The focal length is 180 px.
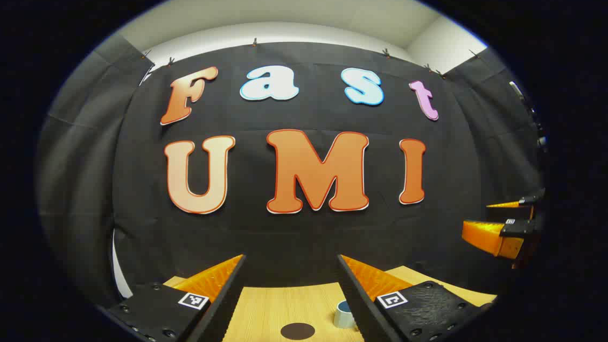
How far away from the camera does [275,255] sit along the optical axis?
1.705ft

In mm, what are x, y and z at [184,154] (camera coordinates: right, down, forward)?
(-433, -75, 518)

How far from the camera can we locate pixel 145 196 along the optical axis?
471 millimetres

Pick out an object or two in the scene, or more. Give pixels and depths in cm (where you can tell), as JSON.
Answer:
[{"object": "pale cup", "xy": [343, 314]}, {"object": "dark round coaster", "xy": [297, 330]}, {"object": "wooden desk", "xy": [270, 307], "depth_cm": 36.3}]

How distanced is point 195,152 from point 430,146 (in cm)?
98.4

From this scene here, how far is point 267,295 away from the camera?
43.7 cm

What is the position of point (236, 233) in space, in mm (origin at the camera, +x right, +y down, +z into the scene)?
(-224, 235, 506)

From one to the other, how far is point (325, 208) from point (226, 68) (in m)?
0.861

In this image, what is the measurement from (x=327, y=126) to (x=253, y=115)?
29.5 cm

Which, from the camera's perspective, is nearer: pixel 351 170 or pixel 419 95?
pixel 351 170

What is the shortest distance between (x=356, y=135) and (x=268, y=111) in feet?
1.158

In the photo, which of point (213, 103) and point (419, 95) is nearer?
point (213, 103)

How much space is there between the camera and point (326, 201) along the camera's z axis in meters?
0.551

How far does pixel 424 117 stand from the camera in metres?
0.771

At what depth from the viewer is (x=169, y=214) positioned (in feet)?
1.566

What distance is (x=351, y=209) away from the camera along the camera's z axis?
1.841 ft

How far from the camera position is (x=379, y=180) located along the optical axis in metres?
0.592
